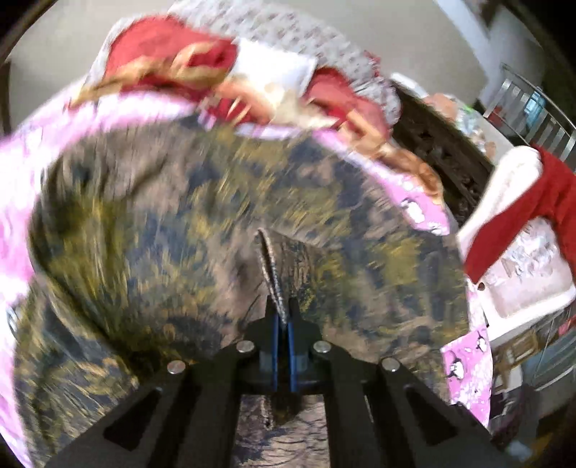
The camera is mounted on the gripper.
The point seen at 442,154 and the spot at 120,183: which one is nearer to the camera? spot at 120,183
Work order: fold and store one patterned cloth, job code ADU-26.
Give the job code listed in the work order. The job code is ADU-26.
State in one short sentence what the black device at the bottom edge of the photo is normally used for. It is normally used for grasping and holding objects.
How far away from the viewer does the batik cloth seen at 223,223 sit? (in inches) 6.5
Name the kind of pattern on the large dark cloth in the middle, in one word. Floral
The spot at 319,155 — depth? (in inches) 9.0
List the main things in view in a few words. Patterned cloth, pink bedding, red and white fabrics, black gripper
